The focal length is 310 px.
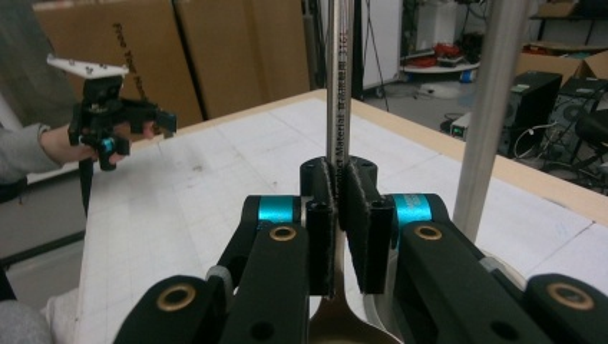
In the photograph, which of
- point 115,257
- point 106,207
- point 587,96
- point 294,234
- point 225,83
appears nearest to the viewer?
point 294,234

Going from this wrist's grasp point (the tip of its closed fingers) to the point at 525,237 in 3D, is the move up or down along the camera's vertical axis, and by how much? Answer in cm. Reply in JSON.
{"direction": "down", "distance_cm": 6.1}

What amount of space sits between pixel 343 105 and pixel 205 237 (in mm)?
326

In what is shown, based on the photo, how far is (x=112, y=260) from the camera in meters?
0.365

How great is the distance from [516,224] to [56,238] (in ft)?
6.185

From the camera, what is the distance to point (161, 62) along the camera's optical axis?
71.14 inches

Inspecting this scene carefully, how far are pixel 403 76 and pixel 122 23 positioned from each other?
2.330 m

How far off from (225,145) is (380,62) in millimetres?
2229

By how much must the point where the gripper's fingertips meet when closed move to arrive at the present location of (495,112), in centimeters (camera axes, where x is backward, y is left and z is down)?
(-6.3, -10.0, -4.0)

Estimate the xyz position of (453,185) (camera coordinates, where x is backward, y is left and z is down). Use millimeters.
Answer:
(-402, -194, 18)

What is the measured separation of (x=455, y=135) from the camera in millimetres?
1754

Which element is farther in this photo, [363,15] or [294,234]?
[363,15]

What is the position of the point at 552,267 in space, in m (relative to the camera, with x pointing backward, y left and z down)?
(-0.283, -0.228, 0.088)

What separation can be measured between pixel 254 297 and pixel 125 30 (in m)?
2.018

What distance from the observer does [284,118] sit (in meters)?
0.692

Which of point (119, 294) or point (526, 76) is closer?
point (119, 294)

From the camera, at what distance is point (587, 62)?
6.528ft

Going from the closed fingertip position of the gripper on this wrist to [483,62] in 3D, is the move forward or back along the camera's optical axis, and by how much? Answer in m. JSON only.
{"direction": "forward", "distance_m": 0.058}

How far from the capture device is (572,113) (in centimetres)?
143.0

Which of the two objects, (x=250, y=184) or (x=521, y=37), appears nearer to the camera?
(x=521, y=37)

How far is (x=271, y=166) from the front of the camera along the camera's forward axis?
1.678ft

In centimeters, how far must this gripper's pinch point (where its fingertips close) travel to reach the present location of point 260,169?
40.2

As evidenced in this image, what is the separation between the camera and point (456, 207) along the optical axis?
0.220 meters

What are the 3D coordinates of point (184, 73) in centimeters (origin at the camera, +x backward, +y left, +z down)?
(-189.9, 73.1, -59.7)

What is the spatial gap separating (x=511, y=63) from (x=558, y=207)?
27.5 centimetres

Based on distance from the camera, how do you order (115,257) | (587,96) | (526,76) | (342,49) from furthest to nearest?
(526,76)
(587,96)
(115,257)
(342,49)

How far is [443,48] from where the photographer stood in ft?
9.229
